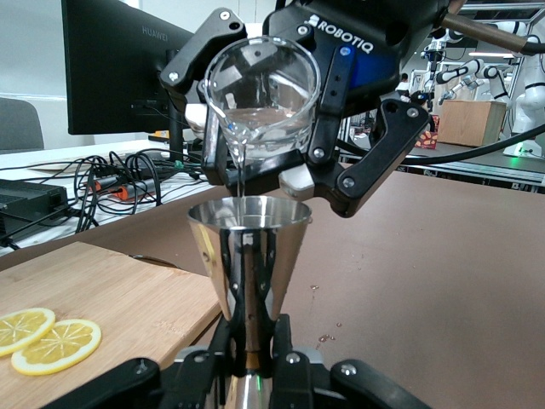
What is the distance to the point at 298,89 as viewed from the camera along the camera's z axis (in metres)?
0.161

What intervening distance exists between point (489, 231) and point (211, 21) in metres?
0.696

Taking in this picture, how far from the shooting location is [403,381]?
0.281m

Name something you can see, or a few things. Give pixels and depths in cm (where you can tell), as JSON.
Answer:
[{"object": "beaker", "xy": [263, 94]}, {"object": "cup", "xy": [249, 250], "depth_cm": 10.5}]

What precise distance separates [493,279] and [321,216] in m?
0.316

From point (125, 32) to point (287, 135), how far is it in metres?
0.869

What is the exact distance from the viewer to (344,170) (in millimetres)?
178

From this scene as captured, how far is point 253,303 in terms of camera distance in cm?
11.5

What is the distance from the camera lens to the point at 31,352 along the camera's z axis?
0.821 feet

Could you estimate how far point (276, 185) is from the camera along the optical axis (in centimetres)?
18.2

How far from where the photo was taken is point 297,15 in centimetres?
20.4

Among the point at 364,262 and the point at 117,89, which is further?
the point at 117,89

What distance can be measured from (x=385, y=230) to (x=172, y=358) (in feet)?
1.559

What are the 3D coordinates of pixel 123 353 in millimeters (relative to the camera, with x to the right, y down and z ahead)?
(-123, 116, 262)

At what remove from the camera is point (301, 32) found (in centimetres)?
19.8

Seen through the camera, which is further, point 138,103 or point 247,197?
point 138,103

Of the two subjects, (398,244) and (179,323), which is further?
(398,244)

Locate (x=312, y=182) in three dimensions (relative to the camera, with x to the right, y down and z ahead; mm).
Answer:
(19, -13, 175)
